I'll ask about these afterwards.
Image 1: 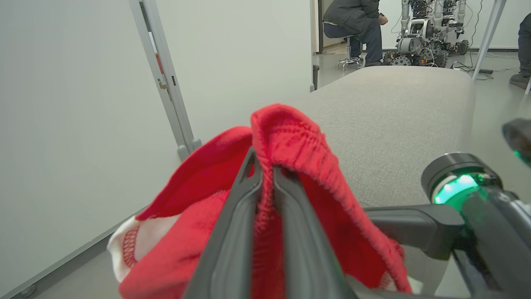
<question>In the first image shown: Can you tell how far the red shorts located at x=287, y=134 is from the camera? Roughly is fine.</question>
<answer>3 inches</answer>
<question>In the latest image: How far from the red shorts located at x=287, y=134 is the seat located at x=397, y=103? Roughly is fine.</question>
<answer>26 inches</answer>
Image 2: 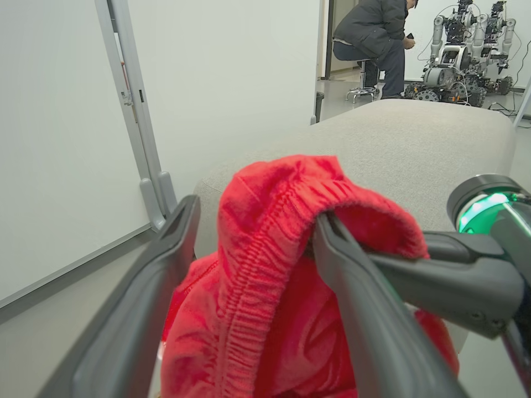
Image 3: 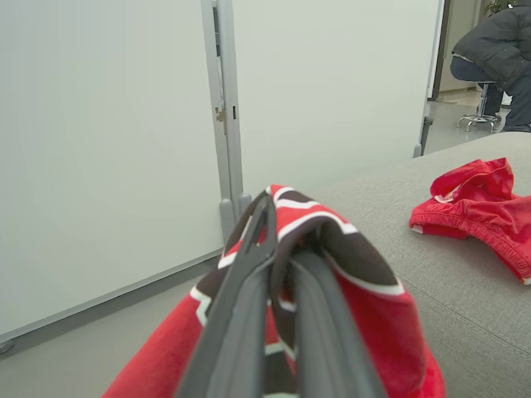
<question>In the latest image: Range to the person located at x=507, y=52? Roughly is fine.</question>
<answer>86 inches</answer>
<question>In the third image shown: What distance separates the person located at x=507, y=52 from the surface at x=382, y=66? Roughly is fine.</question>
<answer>72 inches</answer>
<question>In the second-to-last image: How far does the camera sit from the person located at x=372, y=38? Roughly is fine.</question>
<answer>90 inches</answer>
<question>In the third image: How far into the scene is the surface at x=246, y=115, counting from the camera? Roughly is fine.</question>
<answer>34 inches</answer>
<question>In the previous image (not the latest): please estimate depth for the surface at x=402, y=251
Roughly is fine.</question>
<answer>4 inches</answer>
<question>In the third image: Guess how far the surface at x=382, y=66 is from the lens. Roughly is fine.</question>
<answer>44 inches</answer>
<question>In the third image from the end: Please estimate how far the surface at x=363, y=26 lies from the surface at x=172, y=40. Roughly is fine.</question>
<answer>90 inches</answer>
